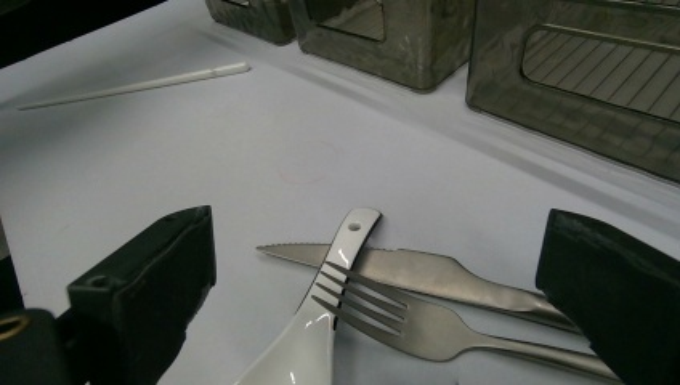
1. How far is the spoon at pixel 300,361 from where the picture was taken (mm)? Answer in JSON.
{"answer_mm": 134}
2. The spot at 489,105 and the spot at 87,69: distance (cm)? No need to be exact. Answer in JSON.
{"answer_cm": 44}
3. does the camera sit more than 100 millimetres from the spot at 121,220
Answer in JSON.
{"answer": true}
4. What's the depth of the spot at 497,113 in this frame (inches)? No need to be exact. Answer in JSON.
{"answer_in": 8}
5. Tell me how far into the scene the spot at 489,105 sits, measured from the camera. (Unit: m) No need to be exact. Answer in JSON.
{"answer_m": 0.22}
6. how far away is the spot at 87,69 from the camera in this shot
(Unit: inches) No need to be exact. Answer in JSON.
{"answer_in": 16}
